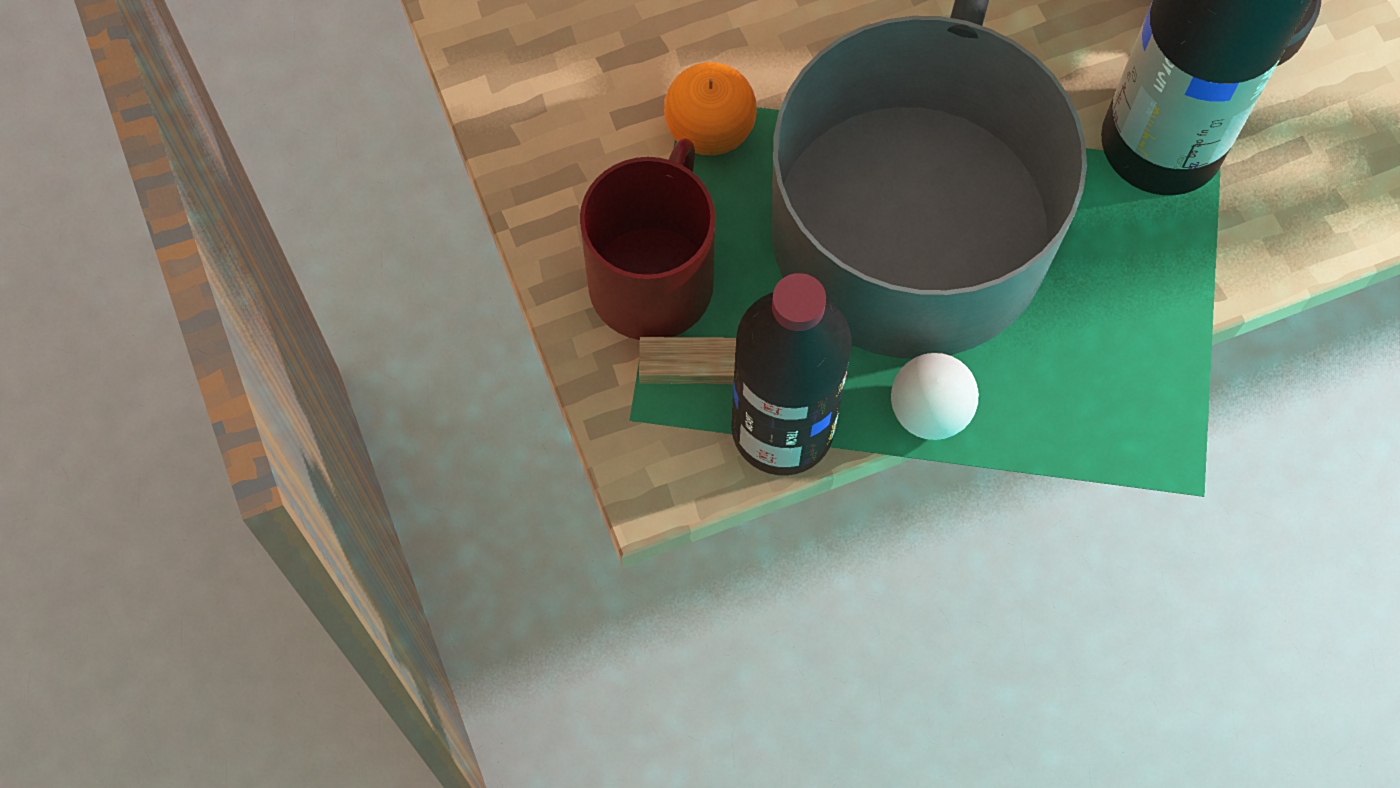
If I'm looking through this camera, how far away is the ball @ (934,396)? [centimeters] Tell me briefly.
I'd say 123 centimeters.
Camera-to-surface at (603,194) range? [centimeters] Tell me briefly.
It's 125 centimeters away.
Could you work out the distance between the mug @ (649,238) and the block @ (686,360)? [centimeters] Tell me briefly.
I get 10 centimeters.
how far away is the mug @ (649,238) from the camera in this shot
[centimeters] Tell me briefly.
Roughly 133 centimeters.
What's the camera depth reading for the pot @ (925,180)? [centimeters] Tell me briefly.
I'd say 134 centimeters.
